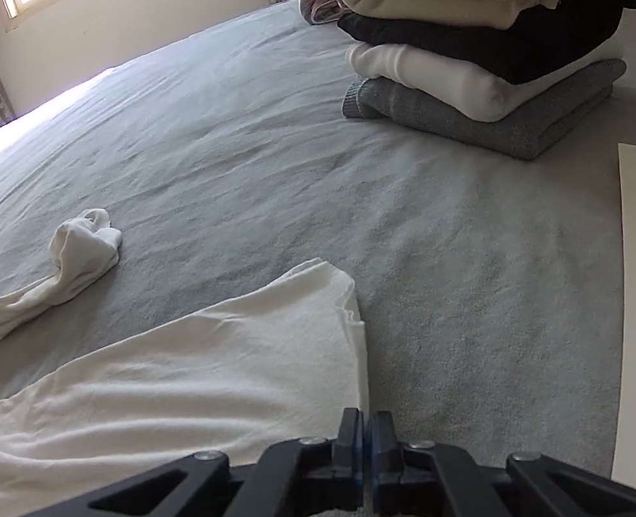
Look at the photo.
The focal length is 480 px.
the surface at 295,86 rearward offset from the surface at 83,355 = 27.5 cm.
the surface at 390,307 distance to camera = 21.0 cm.
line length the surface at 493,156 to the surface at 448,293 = 14.0 cm.
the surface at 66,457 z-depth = 17.0 cm.
